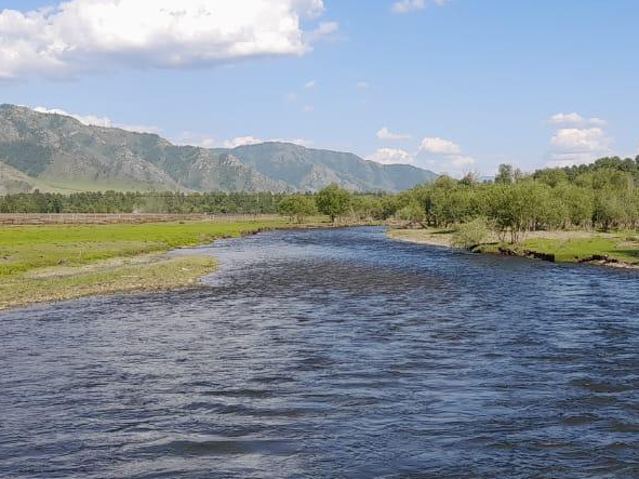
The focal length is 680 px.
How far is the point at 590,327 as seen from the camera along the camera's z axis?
46.2 meters

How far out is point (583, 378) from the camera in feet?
107

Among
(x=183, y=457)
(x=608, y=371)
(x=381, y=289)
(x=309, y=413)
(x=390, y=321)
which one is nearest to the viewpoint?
(x=183, y=457)

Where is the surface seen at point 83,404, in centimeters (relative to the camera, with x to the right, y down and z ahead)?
(-978, 698, 3018)

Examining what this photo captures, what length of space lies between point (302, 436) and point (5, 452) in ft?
32.9

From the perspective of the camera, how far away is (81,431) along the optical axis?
26558mm

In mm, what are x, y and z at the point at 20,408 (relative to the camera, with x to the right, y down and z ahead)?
(-12306, 7023, 30061)

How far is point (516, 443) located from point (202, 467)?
10.8 metres

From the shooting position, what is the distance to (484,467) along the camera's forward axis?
71.7ft

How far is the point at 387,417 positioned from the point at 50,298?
4500cm

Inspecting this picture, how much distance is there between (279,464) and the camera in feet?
74.0

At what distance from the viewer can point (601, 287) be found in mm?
67869

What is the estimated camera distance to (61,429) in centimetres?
2692

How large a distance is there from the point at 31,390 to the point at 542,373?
24245 millimetres

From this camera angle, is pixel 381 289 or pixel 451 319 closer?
pixel 451 319

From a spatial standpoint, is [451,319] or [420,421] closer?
[420,421]

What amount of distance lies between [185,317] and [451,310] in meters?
21.0

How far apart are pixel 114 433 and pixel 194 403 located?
14.1 ft

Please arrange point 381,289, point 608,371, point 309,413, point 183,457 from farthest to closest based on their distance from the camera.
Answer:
point 381,289, point 608,371, point 309,413, point 183,457

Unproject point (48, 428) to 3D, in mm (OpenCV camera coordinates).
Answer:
(-10088, 7137, 27150)

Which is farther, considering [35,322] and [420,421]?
[35,322]

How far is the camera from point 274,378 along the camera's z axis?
33.9 metres

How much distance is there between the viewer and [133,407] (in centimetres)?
2982
